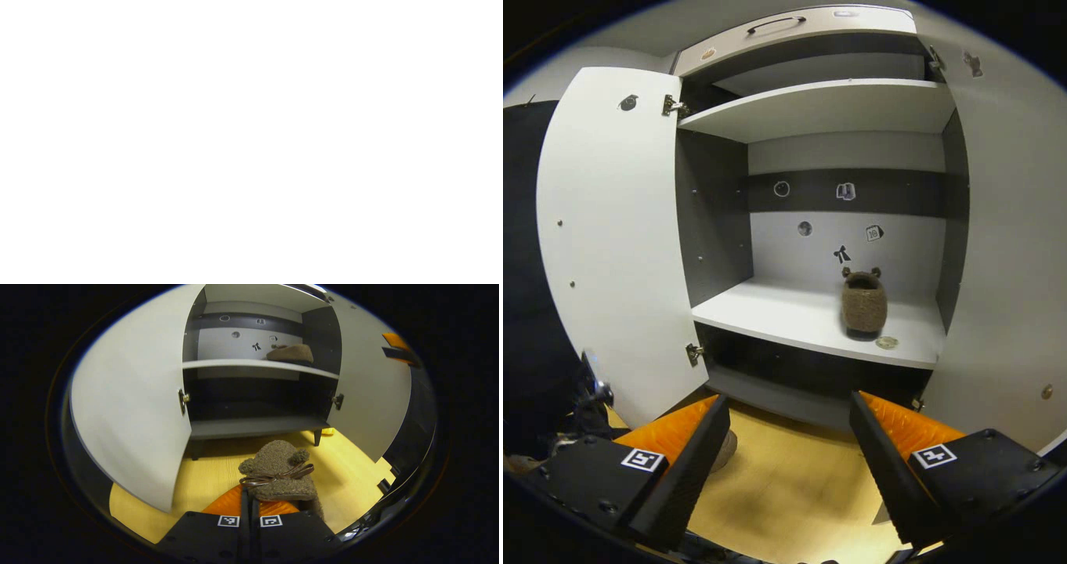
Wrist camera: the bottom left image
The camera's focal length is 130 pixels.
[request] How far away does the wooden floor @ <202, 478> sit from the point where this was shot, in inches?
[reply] approx. 11.5 in
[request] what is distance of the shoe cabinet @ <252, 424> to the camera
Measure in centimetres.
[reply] approx. 35.5 cm
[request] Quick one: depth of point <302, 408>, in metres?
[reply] approx. 0.495 m
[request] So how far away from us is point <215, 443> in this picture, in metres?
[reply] approx. 0.427 m
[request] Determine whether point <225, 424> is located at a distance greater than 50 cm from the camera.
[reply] no
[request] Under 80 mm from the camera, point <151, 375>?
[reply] no
